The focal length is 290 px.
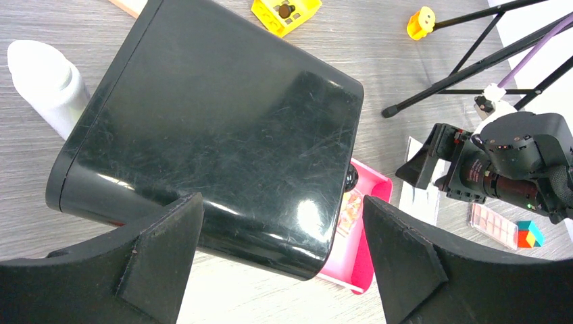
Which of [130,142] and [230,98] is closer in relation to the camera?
[130,142]

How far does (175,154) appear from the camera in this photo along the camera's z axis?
0.615 feet

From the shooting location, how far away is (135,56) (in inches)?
7.61

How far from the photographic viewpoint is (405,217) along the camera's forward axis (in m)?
0.106

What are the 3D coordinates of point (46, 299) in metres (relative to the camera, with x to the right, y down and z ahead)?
(-0.045, 0.025, 0.054)

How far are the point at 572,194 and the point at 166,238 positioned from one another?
391 millimetres

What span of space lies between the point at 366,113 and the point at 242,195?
37.3cm

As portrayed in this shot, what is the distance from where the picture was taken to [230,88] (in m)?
0.216

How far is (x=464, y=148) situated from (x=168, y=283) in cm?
42.2

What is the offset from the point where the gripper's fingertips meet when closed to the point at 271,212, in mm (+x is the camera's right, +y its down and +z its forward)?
(-8, 16, 55)

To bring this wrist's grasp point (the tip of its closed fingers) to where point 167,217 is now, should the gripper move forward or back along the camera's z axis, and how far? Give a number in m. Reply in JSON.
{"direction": "back", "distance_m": 0.044}

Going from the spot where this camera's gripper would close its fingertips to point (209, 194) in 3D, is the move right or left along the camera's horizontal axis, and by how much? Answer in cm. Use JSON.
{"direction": "left", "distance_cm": 4.8}

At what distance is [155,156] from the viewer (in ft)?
0.596

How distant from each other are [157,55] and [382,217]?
0.590 feet

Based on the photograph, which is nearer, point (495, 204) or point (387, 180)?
point (387, 180)

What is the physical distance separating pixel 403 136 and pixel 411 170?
0.334ft

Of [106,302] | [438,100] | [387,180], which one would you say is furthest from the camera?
[438,100]

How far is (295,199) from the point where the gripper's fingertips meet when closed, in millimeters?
66

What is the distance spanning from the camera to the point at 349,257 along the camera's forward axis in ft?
1.417

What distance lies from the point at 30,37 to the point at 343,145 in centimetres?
37.5

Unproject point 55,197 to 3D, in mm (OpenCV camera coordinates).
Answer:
(-130, 19, 162)

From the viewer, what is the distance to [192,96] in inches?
7.97

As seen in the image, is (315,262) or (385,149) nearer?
(315,262)

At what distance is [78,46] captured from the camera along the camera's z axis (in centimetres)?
34.9

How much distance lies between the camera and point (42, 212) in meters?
0.302

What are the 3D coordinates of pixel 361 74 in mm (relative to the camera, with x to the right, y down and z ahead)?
(136, -162, 526)

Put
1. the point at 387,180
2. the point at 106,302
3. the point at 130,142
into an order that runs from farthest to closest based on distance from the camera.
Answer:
the point at 387,180 > the point at 130,142 > the point at 106,302
